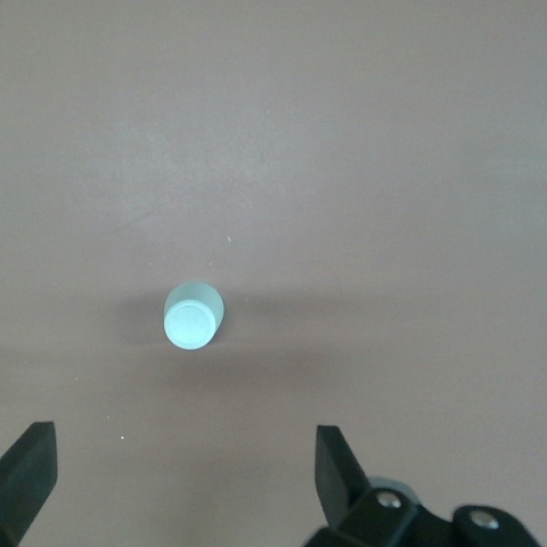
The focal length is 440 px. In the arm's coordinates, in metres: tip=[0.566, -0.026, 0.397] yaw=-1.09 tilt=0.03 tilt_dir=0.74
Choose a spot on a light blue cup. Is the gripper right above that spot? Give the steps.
Light blue cup: pixel (195, 304)
Where the gripper would land: (209, 302)
Offset right in the picture ≈ -0.015 m
Offset up in the picture ≈ 0.001 m
Picture right, in the arm's axes = (cos(yaw), sin(yaw)) = (cos(-1.09), sin(-1.09)) = (0.462, -0.887)
Picture up, in the arm's axes = (-sin(yaw), cos(yaw)) = (0.887, 0.462)
Move = offset right × picture right + offset up × picture up = -0.015 × (0.462, -0.887) + 0.001 × (0.887, 0.462) = (-0.006, 0.014) m
New position = tip + move = (0.566, -0.026) + (-0.006, 0.014) = (0.560, -0.012) m
Distance to move = √((-0.006)² + 0.014²) = 0.015 m
Lined up (within 0.02 m)? 0.015 < 0.02, so yes
